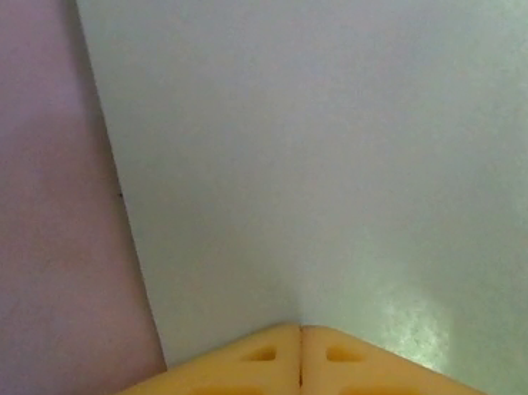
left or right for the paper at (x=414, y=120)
Right, I think.
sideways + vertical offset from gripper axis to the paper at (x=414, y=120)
The gripper should go 19 mm to the right and 36 mm up.
